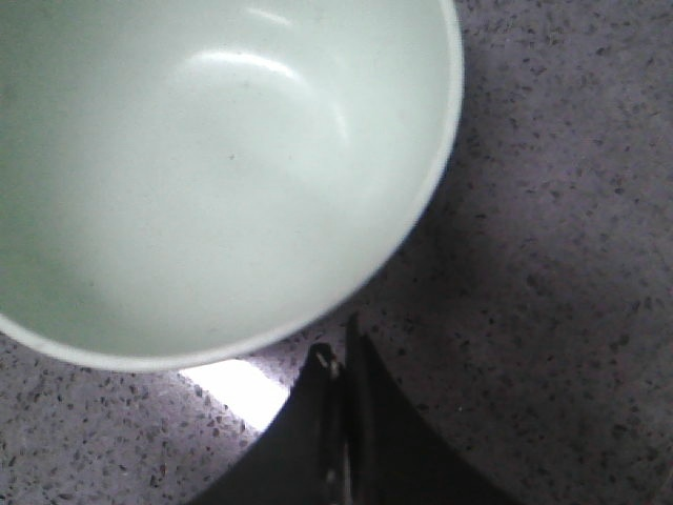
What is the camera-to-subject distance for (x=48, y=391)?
16.5 centimetres

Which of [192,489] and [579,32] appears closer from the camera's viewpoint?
[192,489]

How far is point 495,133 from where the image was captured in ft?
0.562

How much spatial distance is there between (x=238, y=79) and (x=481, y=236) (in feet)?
0.312

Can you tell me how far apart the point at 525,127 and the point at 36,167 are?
0.151 meters

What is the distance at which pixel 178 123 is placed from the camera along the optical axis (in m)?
0.173

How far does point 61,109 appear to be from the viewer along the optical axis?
0.157 meters

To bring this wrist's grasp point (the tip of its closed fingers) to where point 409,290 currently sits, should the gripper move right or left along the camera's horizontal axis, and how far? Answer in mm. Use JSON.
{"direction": "right", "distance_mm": 21}

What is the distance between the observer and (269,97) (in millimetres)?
173

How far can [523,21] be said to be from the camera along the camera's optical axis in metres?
0.180

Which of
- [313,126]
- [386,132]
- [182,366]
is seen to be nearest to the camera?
[182,366]

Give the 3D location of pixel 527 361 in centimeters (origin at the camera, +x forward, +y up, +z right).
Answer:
(15.3, -3.6, 5.7)

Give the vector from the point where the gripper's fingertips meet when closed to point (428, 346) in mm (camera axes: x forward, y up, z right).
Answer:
(40, 0, 26)

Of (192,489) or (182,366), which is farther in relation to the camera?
(192,489)

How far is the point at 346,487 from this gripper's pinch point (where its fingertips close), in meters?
0.021

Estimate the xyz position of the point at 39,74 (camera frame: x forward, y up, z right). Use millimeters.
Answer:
(150, 48, -85)

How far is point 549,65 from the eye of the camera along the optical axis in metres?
0.175

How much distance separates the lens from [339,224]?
0.157 m

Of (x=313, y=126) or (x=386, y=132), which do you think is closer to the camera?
(x=386, y=132)

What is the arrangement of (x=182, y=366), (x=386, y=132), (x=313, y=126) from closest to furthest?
(x=182, y=366) → (x=386, y=132) → (x=313, y=126)

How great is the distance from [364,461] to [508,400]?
94 millimetres

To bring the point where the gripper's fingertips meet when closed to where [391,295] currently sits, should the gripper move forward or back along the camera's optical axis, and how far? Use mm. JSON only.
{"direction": "forward", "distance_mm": 45}

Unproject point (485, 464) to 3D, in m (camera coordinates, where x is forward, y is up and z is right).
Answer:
(0.148, -0.063, 0.043)

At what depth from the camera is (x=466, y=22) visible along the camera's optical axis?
18.3 centimetres

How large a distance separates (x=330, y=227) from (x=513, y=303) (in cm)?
6.0
